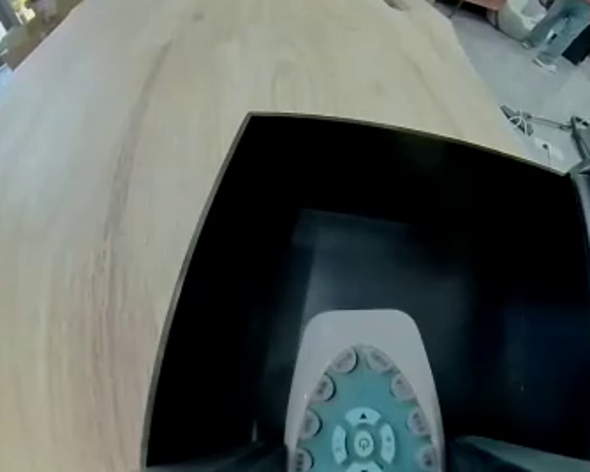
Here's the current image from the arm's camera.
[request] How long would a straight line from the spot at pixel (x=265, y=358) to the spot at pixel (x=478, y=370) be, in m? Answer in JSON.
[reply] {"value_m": 0.101}
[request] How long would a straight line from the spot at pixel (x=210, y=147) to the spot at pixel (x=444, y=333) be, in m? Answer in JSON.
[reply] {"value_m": 0.175}
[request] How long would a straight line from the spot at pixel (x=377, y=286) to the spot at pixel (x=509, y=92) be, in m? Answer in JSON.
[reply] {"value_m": 2.003}
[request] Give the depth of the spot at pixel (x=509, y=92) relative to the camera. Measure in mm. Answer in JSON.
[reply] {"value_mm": 1328}
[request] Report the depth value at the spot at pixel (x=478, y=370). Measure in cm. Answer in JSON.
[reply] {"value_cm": 9.3}
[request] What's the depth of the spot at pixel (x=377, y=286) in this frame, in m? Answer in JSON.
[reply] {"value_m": 0.122}
